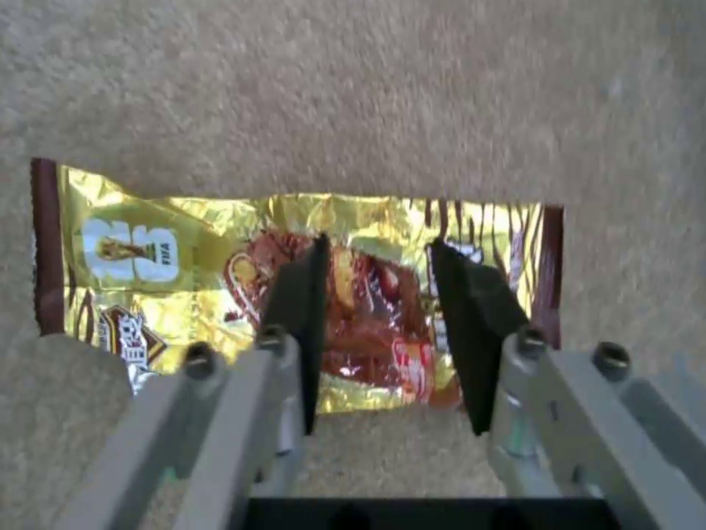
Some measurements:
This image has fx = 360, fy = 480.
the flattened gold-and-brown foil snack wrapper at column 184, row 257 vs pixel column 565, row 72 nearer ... flattened gold-and-brown foil snack wrapper at column 184, row 257
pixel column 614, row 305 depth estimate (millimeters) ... 191
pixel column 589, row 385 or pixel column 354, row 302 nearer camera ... pixel column 589, row 385
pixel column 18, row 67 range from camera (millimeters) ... 153
